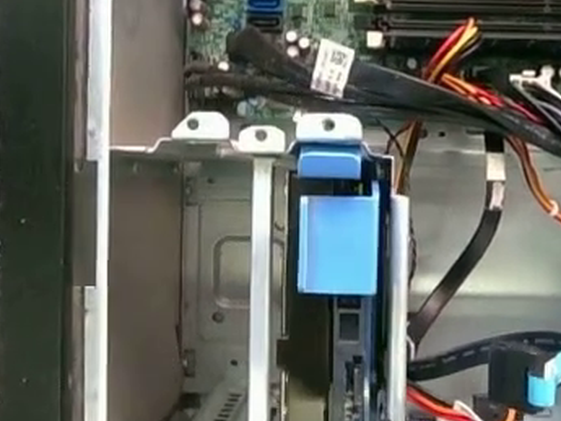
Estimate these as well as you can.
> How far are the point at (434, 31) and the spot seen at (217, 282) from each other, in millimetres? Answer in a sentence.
It comes to 163 millimeters.
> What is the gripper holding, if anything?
No gripper can be clearly made out in the photo, and nothing is visibly being held.
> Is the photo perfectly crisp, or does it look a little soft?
It looks a little soft, with fine details such as the small label print too blurry to read.
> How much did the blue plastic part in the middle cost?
I can't tell what it cost from the photo.
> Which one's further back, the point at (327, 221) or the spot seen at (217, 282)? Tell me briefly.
The spot seen at (217, 282), by depth.
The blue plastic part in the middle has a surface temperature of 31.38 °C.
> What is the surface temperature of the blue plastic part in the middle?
Its surface temperature is 31.38 °C.
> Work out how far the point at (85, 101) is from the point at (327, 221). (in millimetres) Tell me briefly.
Roughly 69 millimeters in a straight line.
